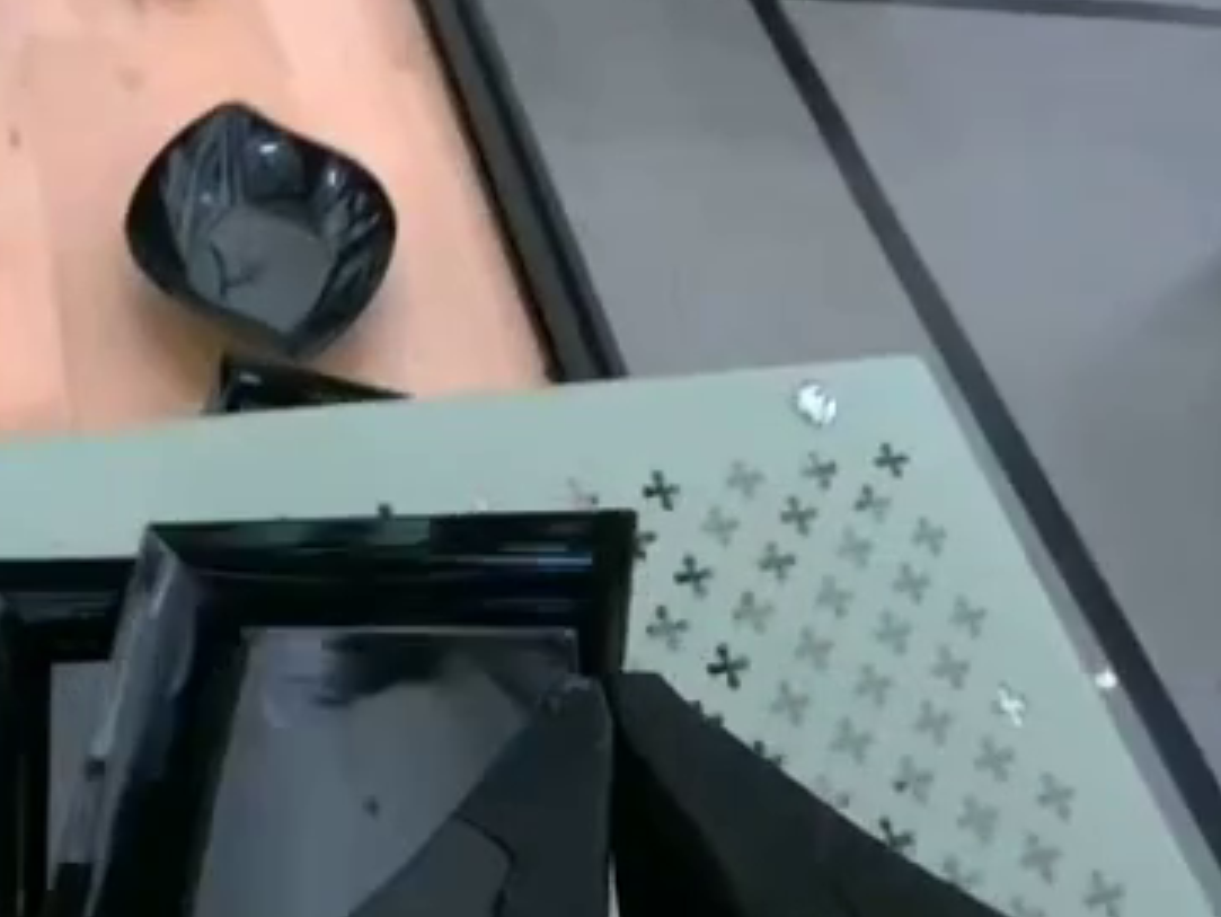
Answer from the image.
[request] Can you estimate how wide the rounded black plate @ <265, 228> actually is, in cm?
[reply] 8.3
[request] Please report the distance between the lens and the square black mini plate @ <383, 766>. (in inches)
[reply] 5.1
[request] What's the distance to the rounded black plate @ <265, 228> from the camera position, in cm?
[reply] 36.2
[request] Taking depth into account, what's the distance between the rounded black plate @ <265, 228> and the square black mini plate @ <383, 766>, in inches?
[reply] 10.8
